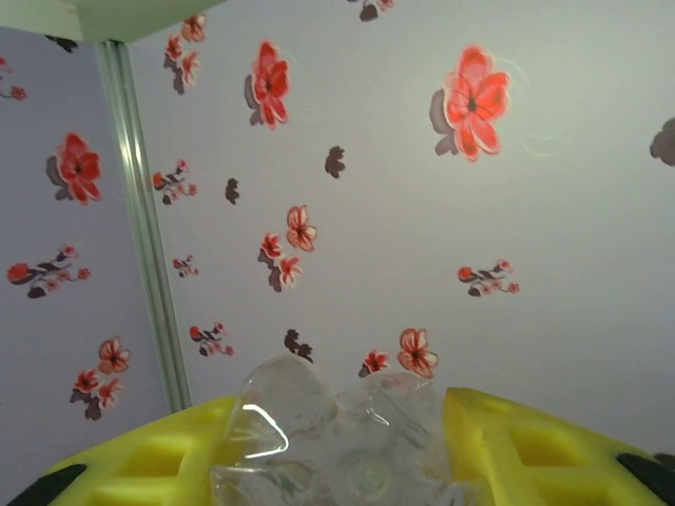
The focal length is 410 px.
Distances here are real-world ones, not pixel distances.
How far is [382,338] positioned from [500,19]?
0.405 meters

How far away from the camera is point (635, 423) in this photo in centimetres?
42.2

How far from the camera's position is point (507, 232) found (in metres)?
0.454

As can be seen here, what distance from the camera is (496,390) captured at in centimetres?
49.8

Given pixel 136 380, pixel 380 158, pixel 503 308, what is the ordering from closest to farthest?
pixel 503 308 → pixel 380 158 → pixel 136 380

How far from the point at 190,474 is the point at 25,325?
0.748m

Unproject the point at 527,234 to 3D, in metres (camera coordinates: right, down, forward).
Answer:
(0.203, -0.021, 0.443)

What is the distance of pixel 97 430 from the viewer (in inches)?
28.52

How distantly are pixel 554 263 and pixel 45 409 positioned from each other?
0.779 metres

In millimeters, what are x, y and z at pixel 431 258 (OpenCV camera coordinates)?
(113, 6, 510)

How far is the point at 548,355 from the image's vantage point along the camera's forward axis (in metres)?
0.457

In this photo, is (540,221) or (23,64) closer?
(540,221)

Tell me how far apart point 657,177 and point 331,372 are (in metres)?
0.475

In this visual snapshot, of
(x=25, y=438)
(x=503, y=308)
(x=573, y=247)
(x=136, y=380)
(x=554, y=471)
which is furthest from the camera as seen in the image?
(x=136, y=380)

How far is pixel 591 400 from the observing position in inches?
17.37

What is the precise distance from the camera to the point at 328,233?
1.919ft

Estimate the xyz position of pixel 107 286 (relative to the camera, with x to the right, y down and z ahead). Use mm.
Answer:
(-423, 59, 739)

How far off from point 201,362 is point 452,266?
549mm

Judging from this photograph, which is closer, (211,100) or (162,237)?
(211,100)

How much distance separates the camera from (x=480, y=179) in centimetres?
45.9

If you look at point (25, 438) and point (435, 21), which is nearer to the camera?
point (435, 21)

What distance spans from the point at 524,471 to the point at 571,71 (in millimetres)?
437

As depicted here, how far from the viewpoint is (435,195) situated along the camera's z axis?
1.612 feet
